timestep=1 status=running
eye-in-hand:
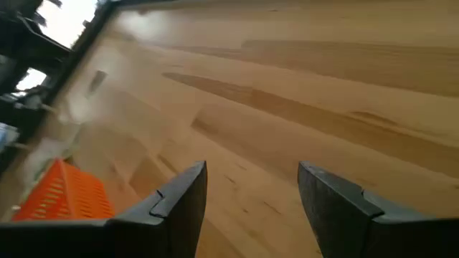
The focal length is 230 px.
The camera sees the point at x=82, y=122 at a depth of 419 millimetres.
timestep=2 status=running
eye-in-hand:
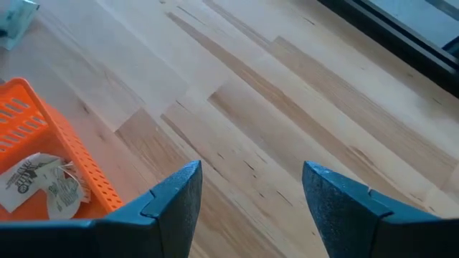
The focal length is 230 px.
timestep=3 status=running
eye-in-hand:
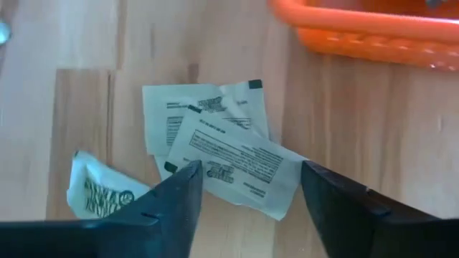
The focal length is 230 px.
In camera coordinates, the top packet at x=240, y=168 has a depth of 102 millimetres.
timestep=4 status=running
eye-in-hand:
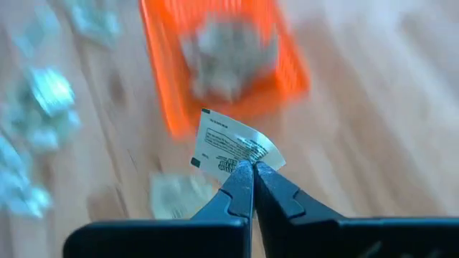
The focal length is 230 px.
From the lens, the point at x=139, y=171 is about 236 millimetres away.
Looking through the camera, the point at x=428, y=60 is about 212 millimetres away.
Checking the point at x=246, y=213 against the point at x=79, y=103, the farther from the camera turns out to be the point at x=79, y=103.
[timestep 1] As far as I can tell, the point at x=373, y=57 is 169 millimetres from the camera.
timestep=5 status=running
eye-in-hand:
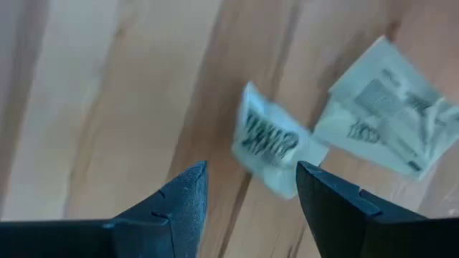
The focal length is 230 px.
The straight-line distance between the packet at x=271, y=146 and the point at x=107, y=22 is 109 millimetres.
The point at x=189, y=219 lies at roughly 76 millimetres from the camera.
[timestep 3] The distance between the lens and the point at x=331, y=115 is 95 millimetres.
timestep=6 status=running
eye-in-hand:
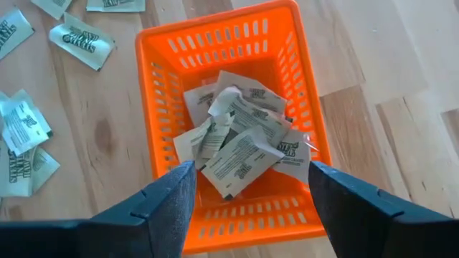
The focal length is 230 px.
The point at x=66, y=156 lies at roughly 222 millimetres from the camera.
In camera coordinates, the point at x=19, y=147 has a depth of 213 millimetres.
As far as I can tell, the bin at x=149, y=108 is 157 millimetres from the camera.
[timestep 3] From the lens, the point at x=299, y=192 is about 99 millimetres away.
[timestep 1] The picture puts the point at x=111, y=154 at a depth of 317 millimetres.
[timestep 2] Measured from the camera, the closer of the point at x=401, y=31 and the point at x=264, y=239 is the point at x=264, y=239.
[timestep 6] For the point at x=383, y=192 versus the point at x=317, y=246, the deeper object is the point at x=317, y=246.
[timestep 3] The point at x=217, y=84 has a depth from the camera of 102 millimetres.
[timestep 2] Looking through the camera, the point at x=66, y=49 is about 263 millimetres away.
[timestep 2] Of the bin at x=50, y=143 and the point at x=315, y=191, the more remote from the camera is the bin at x=50, y=143.
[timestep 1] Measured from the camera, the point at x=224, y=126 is 223 millimetres away.
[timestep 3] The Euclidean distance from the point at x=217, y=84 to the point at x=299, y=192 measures 58 millimetres.
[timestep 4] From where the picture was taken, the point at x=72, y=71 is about 279 millimetres away.
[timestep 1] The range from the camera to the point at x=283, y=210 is 160 millimetres.
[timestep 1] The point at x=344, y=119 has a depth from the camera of 162 millimetres.
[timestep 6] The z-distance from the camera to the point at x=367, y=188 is 76 millimetres.
